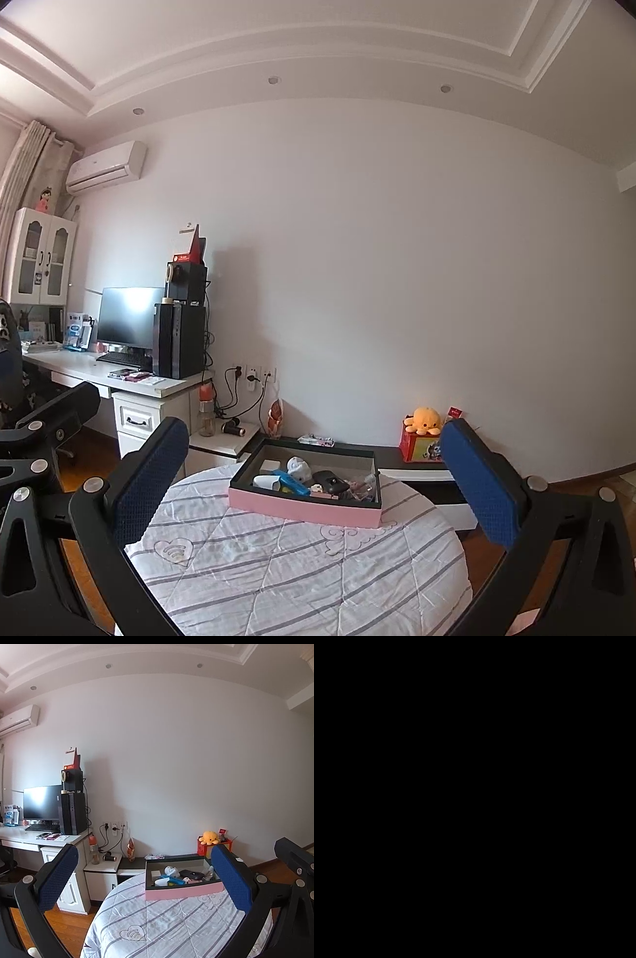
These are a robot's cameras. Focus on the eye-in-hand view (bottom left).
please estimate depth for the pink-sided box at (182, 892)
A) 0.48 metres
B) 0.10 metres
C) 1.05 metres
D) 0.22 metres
A) 0.48 metres

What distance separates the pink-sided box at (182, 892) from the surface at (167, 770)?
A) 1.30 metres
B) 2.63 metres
A) 1.30 metres

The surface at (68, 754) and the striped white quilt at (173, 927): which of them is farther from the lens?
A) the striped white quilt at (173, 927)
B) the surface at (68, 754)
B) the surface at (68, 754)

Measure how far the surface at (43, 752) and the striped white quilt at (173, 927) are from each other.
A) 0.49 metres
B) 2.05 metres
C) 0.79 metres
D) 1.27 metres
B) 2.05 metres

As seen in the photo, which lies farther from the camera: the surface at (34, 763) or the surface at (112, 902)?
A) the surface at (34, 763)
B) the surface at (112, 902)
A) the surface at (34, 763)

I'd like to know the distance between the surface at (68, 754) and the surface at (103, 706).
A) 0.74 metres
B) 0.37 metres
A) 0.74 metres

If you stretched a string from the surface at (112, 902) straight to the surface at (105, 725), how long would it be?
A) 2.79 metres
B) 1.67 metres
B) 1.67 metres

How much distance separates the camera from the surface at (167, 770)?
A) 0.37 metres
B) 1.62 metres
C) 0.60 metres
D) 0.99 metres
B) 1.62 metres

